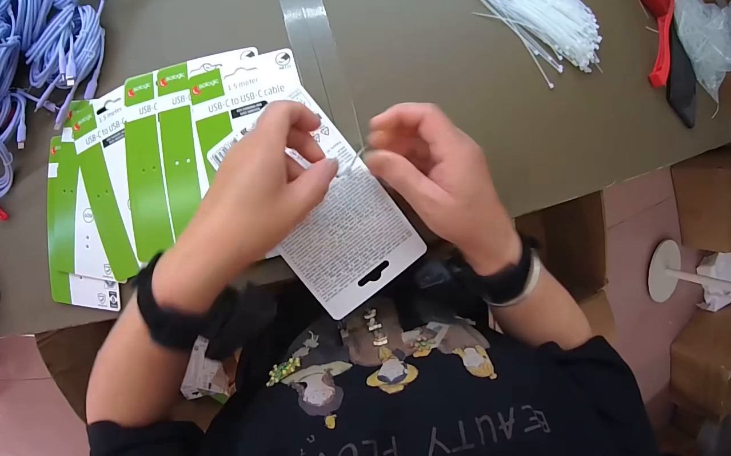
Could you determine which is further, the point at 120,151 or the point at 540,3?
the point at 540,3

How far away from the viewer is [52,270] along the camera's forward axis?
0.260 metres

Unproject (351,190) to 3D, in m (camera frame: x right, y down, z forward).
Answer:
(-0.012, -0.030, 0.287)

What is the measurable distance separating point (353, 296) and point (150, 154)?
0.223 m

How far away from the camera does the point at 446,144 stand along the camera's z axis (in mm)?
224

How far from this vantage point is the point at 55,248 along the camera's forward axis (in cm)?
25.9

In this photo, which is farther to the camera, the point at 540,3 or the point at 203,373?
the point at 203,373

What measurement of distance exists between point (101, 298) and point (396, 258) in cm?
29.3

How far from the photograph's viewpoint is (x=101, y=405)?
17.8cm

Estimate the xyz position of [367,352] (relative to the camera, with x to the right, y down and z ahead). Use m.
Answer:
(0.002, 0.100, 0.272)

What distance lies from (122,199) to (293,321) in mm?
214

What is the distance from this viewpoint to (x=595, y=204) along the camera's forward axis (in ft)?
2.662

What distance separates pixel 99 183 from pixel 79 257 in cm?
8.0

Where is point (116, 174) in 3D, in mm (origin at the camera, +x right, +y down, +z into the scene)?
(-232, -50, 265)

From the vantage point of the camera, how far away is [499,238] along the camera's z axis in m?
0.245

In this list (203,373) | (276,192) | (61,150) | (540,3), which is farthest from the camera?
(203,373)

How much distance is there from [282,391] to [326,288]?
92 millimetres

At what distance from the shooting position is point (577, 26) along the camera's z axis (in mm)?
303

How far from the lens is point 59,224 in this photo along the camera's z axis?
0.843 ft

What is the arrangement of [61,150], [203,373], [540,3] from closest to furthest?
[61,150], [540,3], [203,373]

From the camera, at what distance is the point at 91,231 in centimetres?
26.4

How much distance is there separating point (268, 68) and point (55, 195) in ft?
0.854

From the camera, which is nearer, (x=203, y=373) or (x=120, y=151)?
(x=120, y=151)
